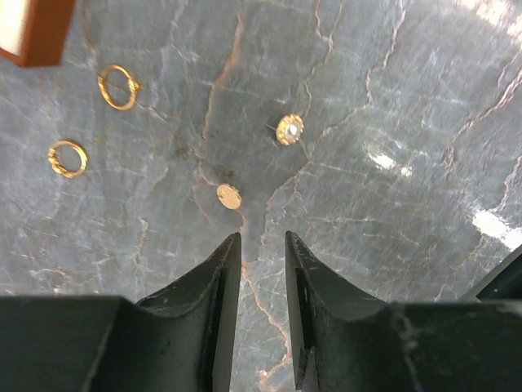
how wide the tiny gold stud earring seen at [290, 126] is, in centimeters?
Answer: The span of the tiny gold stud earring seen at [290, 126] from edge to edge is 1.2 cm.
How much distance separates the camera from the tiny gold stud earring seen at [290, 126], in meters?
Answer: Relative to the camera, the tiny gold stud earring seen at [290, 126] sits at a depth of 0.149 m.
